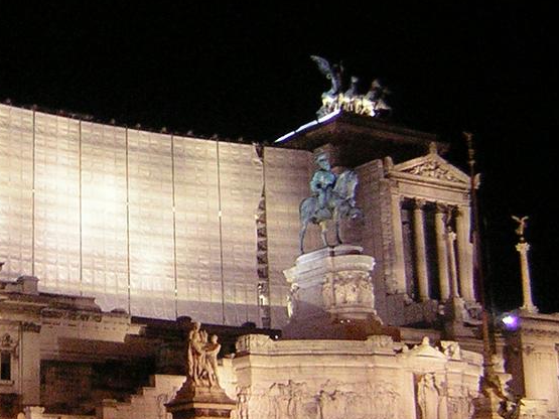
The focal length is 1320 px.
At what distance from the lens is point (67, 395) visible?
58.5m

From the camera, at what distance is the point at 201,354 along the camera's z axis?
4111 cm

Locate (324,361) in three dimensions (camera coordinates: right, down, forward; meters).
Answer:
(1.81, 6.10, 53.80)

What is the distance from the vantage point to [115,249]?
75468mm

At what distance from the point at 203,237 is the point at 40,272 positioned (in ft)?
38.8

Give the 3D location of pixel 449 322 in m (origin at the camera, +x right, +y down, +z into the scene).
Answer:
(9.19, 6.13, 72.93)

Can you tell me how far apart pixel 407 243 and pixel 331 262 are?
2106 centimetres

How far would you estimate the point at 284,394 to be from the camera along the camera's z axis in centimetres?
5289

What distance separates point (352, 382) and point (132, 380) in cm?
1142

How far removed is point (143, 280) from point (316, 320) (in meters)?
19.7

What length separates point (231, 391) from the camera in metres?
52.6

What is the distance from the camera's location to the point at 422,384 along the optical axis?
55.4 meters

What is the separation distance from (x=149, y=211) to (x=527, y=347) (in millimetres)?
22848

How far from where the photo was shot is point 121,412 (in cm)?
4758

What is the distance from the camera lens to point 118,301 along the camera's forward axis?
74.7 meters

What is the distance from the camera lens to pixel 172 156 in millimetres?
79305

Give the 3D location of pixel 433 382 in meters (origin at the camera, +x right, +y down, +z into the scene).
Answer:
(6.36, 7.16, 55.85)

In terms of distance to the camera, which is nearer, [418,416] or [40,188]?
[418,416]

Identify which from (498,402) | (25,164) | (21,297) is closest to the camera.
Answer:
(498,402)

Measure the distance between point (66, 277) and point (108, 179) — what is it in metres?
6.68

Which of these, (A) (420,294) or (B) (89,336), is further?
(A) (420,294)

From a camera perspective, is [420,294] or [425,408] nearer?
[425,408]

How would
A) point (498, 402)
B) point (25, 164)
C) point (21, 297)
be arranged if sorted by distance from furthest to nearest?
point (25, 164)
point (21, 297)
point (498, 402)
